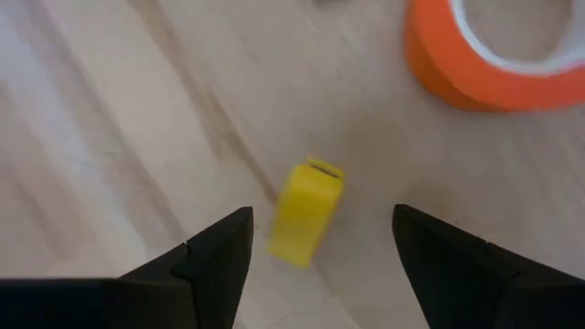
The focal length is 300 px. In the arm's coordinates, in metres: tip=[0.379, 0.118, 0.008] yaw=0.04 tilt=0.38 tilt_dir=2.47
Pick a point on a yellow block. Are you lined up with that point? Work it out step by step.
Yellow block: at (313, 187)
Spot straight below the gripper: (323, 217)
Offset right in the image: about 0.000 m
Offset up in the image: about 0.013 m
Image right, in the arm's axes = (cos(yaw), sin(yaw)) = (cos(0.04), sin(0.04)) = (0.999, 0.040)
Image up, in the arm's axes = (-sin(yaw), cos(yaw)) = (-0.040, 0.999)
Move = offset right * image right + offset up * image up = 0.000 * (0.999, 0.040) + 0.013 * (-0.040, 0.999) = (-0.001, 0.013) m
Goal = tip + move = (0.379, 0.118) + (-0.001, 0.013) = (0.378, 0.131) m
Distance to move = sqrt((-0.001)^2 + 0.013^2) = 0.013 m
Lined up (within 0.02 m)? 0.013 < 0.02, so yes
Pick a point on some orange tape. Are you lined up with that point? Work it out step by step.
Orange tape: at (482, 82)
Spot straight below the gripper: (323, 217)
Offset right in the image: about 0.046 m
Offset up in the image: about 0.044 m
Image right, in the arm's axes = (cos(yaw), sin(yaw)) = (cos(0.04), sin(0.04)) = (0.999, 0.040)
Image up, in the arm's axes = (-sin(yaw), cos(yaw)) = (-0.040, 0.999)
Move = offset right * image right + offset up * image up = 0.046 * (0.999, 0.040) + 0.044 * (-0.040, 0.999) = (0.044, 0.046) m
Goal = tip + move = (0.379, 0.118) + (0.044, 0.046) = (0.423, 0.164) m
Distance to move = sqrt(0.044^2 + 0.046^2) = 0.064 m
Lined up (within 0.02 m)? 0.064 >= 0.02, so no
